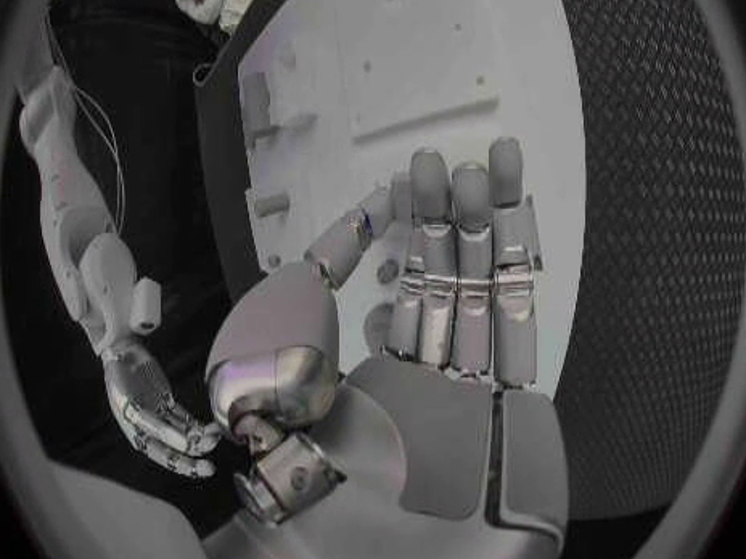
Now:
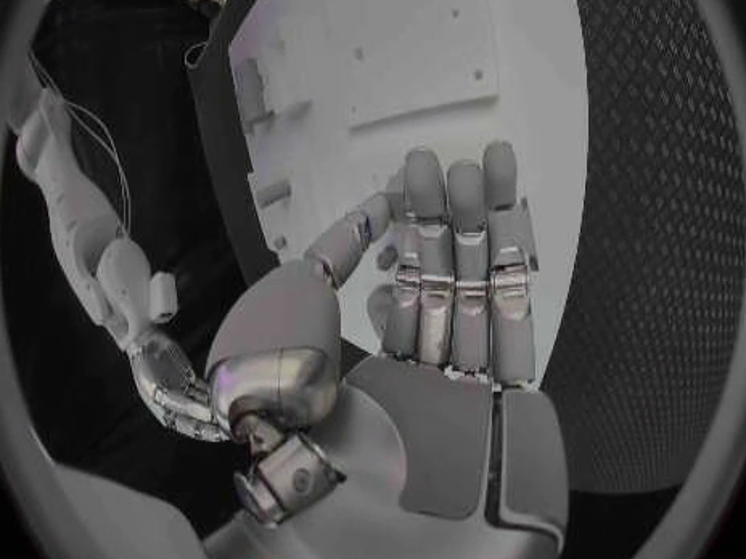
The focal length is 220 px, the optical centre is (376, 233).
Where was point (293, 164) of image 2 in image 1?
[294, 177]
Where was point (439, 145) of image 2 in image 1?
[443, 149]
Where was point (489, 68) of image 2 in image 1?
[490, 74]
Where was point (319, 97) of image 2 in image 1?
[324, 109]
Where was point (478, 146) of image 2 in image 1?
[482, 148]
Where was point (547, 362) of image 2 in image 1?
[559, 376]
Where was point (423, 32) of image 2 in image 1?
[429, 45]
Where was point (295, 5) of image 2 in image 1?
[307, 23]
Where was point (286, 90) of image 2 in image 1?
[294, 101]
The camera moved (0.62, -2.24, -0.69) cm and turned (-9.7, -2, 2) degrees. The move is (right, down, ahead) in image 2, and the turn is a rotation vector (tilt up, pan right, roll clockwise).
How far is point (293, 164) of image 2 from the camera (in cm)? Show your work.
Match in image 1: (294, 177)
Lens distortion: too large to triangulate
Depth: about 21.7 cm
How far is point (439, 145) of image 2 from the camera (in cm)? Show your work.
Match in image 1: (443, 149)
Lens distortion: too large to triangulate
Depth: about 13.4 cm
